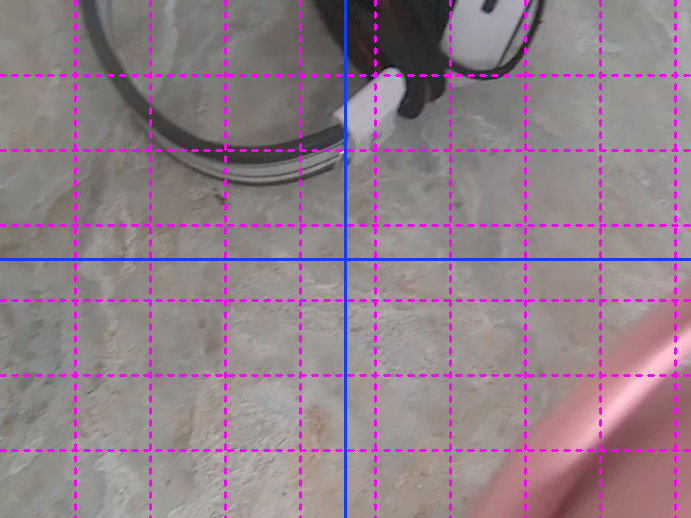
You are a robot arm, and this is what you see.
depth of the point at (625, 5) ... 44 cm
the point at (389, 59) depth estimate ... 33 cm
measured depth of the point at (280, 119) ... 37 cm
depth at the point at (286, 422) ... 30 cm
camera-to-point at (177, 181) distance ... 34 cm
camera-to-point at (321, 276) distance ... 33 cm
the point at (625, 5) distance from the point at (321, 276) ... 28 cm
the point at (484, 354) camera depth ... 33 cm
